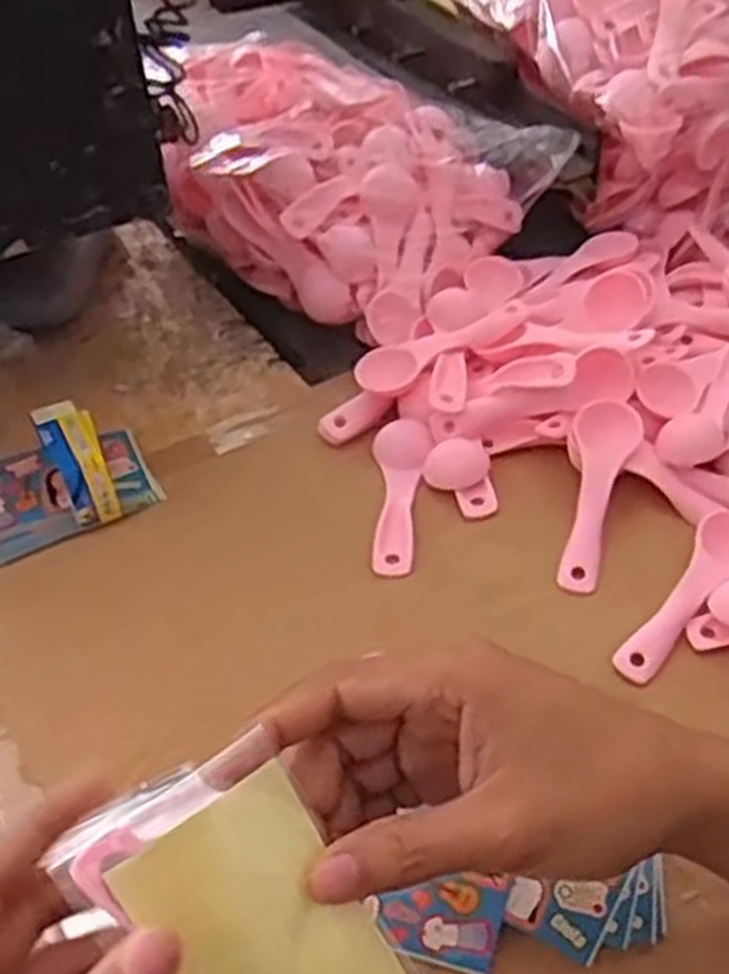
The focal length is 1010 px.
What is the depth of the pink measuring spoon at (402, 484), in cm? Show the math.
Edges: (406, 418), (381, 576)
Actual span across the view ≈ 8.6 cm
Span in the image = √((406 - 381)² + (576 - 418)²) = 160 px
Distance = focal length × actual span / span in the image = 1010 × 8.6 / 160 = 54.3 cm
